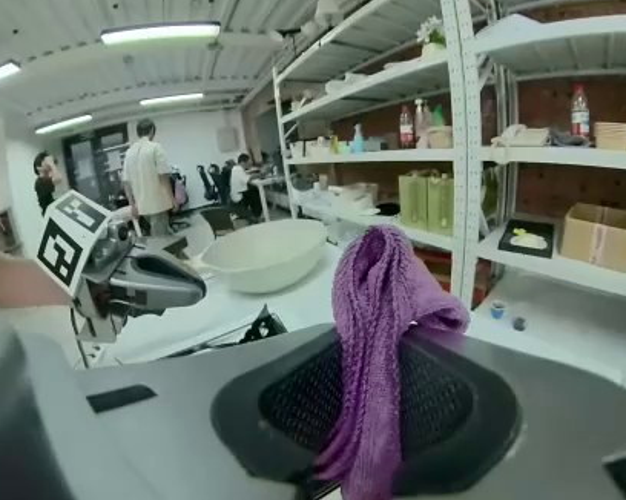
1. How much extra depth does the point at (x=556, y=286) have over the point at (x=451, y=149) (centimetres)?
13.1
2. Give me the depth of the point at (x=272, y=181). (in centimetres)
350.4
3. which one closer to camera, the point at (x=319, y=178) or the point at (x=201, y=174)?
point at (x=319, y=178)
